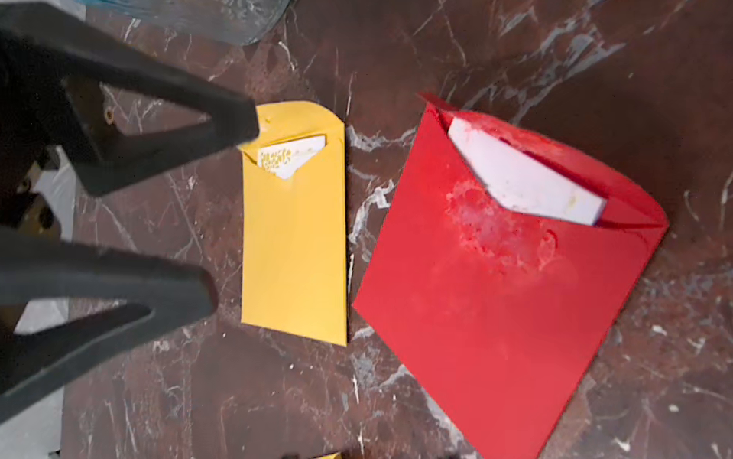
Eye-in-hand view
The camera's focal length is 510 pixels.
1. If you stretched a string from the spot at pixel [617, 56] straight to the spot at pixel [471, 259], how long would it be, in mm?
90 millimetres.
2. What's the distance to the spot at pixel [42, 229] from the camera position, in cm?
17.9 centimetres.
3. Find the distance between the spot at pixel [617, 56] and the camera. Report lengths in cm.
17.5 centimetres.
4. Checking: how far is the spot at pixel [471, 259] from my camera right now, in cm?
21.7 centimetres.
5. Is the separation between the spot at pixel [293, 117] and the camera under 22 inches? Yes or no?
Yes.
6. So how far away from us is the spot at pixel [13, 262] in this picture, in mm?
113 millimetres.
